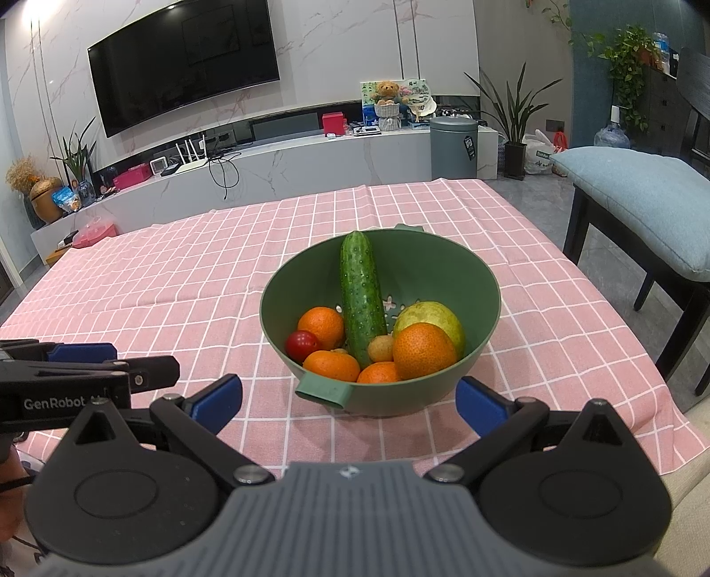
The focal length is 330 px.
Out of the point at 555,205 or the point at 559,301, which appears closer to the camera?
the point at 559,301

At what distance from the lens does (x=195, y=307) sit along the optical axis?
40.6 centimetres

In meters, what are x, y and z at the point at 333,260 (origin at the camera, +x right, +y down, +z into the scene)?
(-0.018, -0.039, 0.337)

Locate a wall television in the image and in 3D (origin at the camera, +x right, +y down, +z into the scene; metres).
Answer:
(182, 62), at (-0.955, -1.341, 1.340)

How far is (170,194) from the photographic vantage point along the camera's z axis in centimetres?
167.0

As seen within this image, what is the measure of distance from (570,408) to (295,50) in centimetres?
198.6

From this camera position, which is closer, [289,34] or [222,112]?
[289,34]

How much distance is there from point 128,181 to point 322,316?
217.3 centimetres

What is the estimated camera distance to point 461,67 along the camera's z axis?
153.5 centimetres

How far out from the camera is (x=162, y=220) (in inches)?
69.05

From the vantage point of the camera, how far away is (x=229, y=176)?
164.9 cm

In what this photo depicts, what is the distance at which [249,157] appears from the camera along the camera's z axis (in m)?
1.60

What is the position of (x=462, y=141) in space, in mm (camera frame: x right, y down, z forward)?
(525, -749, 1386)

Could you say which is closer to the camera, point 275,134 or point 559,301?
point 559,301

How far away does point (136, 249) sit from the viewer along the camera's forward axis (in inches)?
23.94

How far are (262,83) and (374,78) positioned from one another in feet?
2.06

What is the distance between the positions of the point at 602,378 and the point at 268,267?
432mm

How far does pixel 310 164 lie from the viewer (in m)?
1.66
